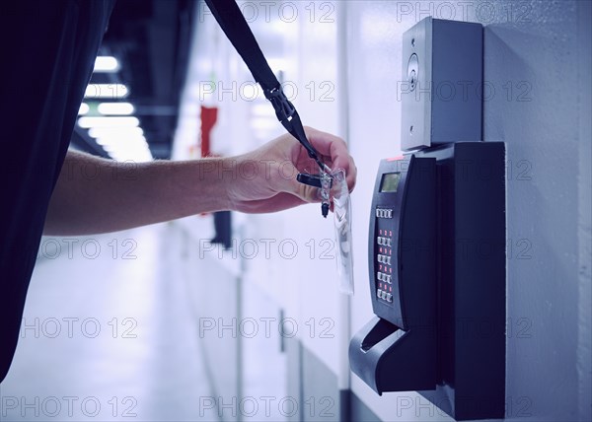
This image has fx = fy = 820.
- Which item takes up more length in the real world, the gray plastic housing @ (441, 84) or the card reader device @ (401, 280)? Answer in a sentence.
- The bigger of the two, the gray plastic housing @ (441, 84) or the card reader device @ (401, 280), is the card reader device.
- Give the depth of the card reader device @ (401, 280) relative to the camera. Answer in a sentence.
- The card reader device @ (401, 280) lies at roughly 92.8 cm from the camera.
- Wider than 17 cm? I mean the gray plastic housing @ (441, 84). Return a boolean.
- False
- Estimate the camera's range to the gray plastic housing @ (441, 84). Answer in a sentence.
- The gray plastic housing @ (441, 84) sits 93.3 cm from the camera.
